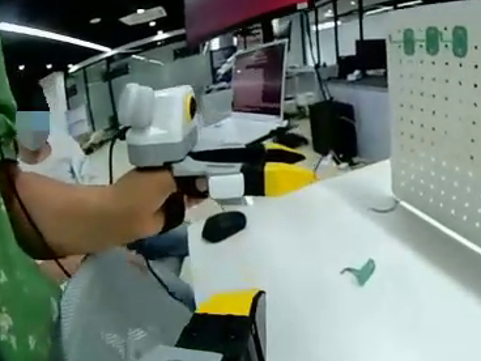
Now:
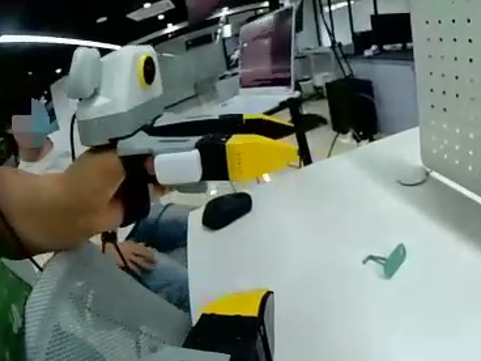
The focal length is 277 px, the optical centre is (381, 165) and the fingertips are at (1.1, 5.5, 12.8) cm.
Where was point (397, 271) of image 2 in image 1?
[367, 282]
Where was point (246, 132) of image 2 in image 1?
[273, 161]
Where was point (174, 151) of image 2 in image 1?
[224, 174]
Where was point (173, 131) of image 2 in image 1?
[211, 156]
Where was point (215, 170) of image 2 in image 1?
[254, 189]
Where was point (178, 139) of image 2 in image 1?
[223, 164]
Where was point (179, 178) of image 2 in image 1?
[226, 194]
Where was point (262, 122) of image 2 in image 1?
[280, 151]
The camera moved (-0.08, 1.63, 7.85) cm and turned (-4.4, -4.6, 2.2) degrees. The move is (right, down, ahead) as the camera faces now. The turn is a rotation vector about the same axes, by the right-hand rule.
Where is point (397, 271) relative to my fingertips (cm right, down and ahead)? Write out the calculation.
In image 1: (367, 282)
Lens distortion: too large to triangulate
Estimated depth ~ 29.9 cm
Right of the camera ~ 1.8 cm
Down from the camera ~ 12.0 cm
From the fingertips = (right, down, depth) - fingertips = (1.8, 12.0, 29.9) - (1.1, 5.5, 12.8) = (0.7, 6.5, 17.1) cm
Between the fingers? no
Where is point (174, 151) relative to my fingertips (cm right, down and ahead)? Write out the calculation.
In image 1: (224, 174)
Lens distortion: too large to triangulate
Estimated depth ~ 14.1 cm
Right of the camera ~ -13.3 cm
Down from the camera ~ -0.9 cm
From the fingertips = (right, down, depth) - fingertips = (-13.3, -0.9, 14.1) - (1.1, 5.5, 12.8) = (-14.4, -6.4, 1.3) cm
Between the fingers? no
